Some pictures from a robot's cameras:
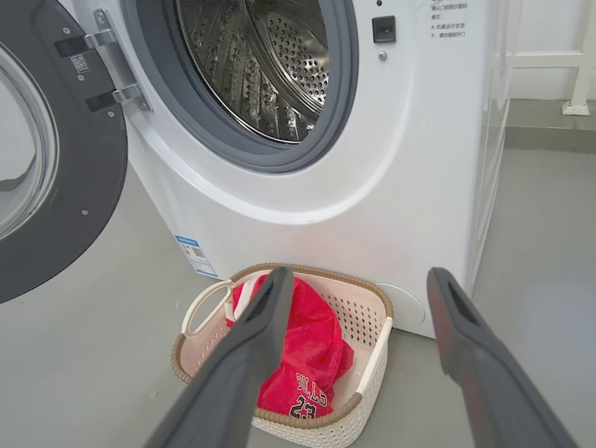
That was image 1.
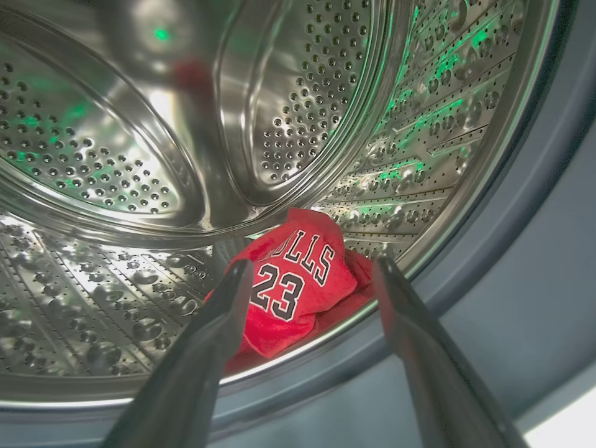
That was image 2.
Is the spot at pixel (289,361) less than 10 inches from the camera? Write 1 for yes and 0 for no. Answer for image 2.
1
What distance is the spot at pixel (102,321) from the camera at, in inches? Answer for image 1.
It's about 33 inches away.
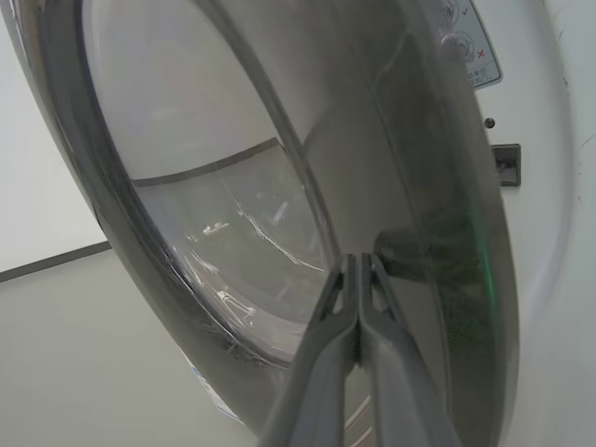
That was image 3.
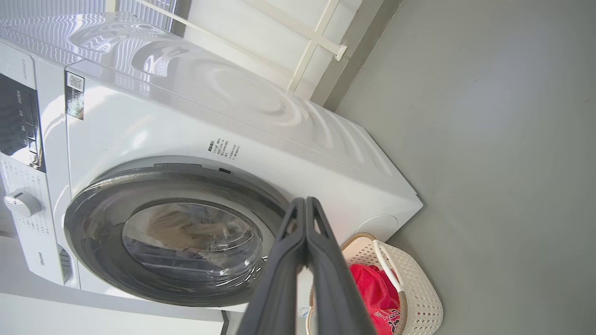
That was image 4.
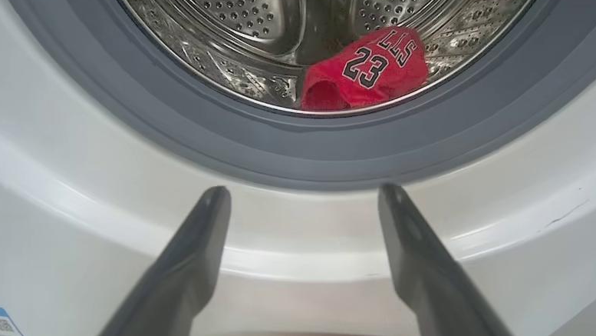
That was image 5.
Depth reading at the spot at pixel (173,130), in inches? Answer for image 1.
Maybe 24 inches.
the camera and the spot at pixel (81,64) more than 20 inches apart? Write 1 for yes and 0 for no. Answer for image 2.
0
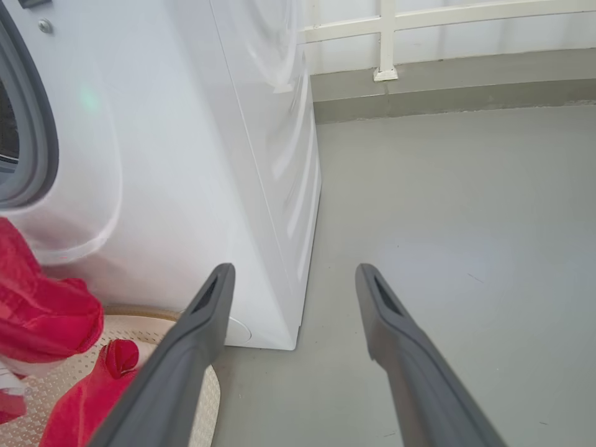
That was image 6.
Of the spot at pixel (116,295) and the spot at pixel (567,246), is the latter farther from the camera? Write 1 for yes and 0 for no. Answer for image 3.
0
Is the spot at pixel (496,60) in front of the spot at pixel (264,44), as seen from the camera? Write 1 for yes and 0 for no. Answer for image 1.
1
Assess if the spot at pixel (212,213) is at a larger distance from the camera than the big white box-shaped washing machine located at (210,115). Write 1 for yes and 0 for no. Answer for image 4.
1
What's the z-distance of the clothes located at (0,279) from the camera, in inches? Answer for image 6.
Maybe 10 inches.
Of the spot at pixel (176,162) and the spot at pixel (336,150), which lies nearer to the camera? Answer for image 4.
The spot at pixel (176,162) is the nearer one.
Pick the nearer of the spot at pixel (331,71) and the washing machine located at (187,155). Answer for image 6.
The washing machine located at (187,155) is nearer the lens.
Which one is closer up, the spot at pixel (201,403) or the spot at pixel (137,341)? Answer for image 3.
The spot at pixel (201,403).
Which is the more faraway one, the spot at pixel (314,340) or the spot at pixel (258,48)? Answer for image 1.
The spot at pixel (258,48) is further.
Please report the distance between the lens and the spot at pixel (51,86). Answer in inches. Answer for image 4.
About 12 inches.
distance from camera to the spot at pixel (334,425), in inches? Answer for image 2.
It's roughly 5 inches from the lens.
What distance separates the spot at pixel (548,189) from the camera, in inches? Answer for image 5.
About 10 inches from the camera.
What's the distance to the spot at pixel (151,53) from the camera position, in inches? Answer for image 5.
Somewhere near 10 inches.
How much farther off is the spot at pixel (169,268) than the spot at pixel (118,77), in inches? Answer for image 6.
That's about 6 inches.
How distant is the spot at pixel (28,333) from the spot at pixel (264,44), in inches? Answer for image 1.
Roughly 35 inches in a straight line.
